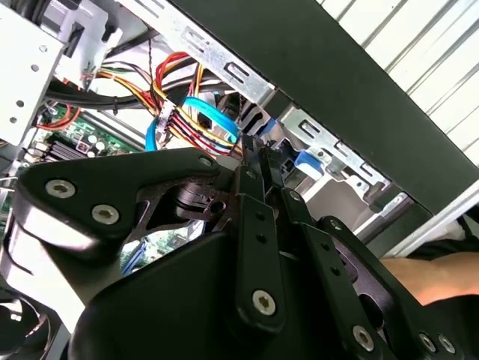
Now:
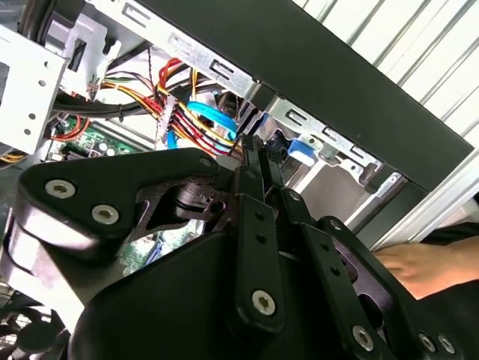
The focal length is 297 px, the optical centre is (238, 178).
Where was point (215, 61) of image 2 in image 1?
[230, 62]
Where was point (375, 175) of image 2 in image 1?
[381, 194]
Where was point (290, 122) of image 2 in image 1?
[301, 133]
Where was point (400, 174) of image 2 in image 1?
[406, 194]
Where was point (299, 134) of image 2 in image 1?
[309, 146]
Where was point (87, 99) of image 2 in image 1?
[80, 88]
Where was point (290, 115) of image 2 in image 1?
[302, 125]
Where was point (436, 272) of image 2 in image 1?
[419, 288]
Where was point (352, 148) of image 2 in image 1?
[362, 165]
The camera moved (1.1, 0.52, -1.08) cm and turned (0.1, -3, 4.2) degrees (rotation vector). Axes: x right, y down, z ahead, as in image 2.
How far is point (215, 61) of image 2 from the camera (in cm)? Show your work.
Match in image 1: (230, 62)
Lens distortion: small
With the camera's turn undone = (230, 62) rotated by (-0.1, 3, -4.2) degrees = (237, 63)
Parallax in x = 237 - 215 = 22 px
Pixels from centre = 237 - 238 = -1 px
Depth = (focal length * move right - pixels from centre * move ahead) / parallax = (297 * 1.1 - (-1) * (-1.08)) / 22 = (326.7 - 1.08) / 22 = 325.62 / 22 = 14.8 cm
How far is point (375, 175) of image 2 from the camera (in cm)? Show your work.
Match in image 1: (381, 194)
Lens distortion: small
With the camera's turn undone = (381, 194) rotated by (-0.1, 3, -4.2) degrees = (402, 184)
Parallax in x = 402 - 375 = 27 px
Pixels from centre = 402 - 238 = 164 px
Depth = (focal length * move right - pixels from centre * move ahead) / parallax = (297 * 1.1 - 164 * (-1.08)) / 27 = (326.7 - (-177.12)) / 27 = 503.82 / 27 = 18.7 cm
